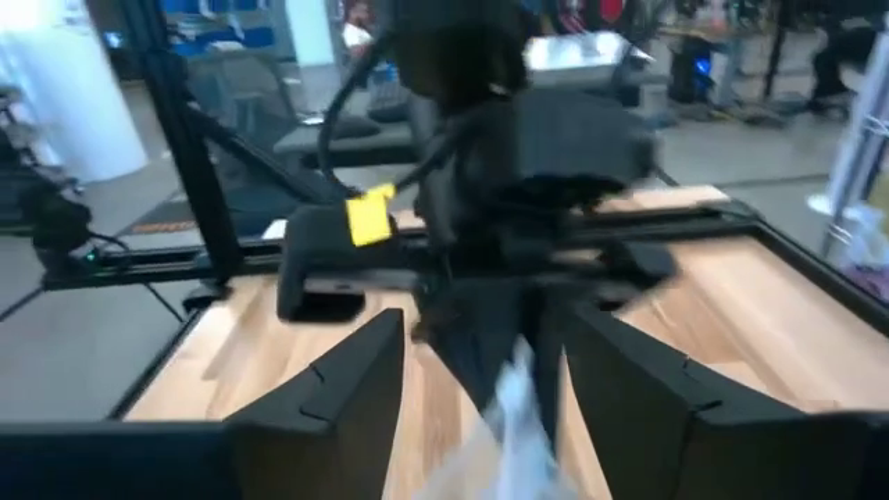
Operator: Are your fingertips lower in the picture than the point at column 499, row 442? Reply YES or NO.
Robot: NO.
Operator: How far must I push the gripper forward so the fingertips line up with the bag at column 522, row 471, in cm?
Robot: 2.9 cm forward.
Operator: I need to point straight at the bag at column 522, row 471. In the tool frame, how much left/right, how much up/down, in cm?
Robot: 1.9 cm right, then 7.7 cm down.
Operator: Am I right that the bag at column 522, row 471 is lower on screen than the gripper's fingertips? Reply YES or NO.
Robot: YES.
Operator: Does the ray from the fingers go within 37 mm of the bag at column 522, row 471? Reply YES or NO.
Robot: NO
